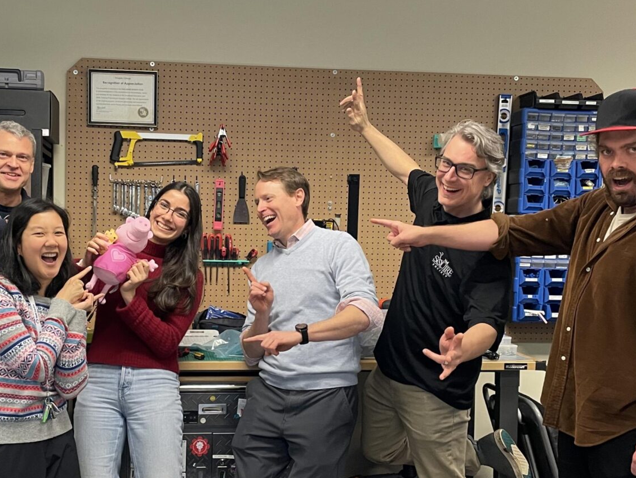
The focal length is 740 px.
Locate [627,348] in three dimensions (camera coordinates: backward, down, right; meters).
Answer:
(-1.96, 0.28, 0.78)

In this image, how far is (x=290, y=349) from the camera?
8.63 feet

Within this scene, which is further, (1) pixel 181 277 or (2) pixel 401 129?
(2) pixel 401 129

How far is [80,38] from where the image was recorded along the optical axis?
3.57 m

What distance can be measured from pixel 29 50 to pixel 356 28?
165 cm

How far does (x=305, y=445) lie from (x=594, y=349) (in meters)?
1.06

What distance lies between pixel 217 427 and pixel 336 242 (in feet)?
3.07

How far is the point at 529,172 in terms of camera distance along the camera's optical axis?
12.7ft

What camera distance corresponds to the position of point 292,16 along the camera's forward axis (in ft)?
12.5

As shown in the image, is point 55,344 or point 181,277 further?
point 181,277

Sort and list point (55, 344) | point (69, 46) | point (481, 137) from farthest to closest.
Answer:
point (69, 46) > point (481, 137) > point (55, 344)

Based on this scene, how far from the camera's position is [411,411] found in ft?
8.83

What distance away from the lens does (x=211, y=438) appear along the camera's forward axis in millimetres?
2977

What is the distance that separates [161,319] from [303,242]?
1.96 feet

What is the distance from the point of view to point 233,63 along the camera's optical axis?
3733 mm

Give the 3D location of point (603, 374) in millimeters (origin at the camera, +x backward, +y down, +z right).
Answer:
(-1970, 351, 726)

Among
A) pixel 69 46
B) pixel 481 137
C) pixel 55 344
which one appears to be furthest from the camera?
pixel 69 46

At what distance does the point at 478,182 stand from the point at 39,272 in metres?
1.43

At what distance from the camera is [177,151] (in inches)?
144

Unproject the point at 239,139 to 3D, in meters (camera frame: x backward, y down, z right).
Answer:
(-3.72, -0.50, -0.40)

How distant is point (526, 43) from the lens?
13.4ft

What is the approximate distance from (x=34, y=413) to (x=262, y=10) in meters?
2.47

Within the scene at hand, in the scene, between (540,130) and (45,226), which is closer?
(45,226)
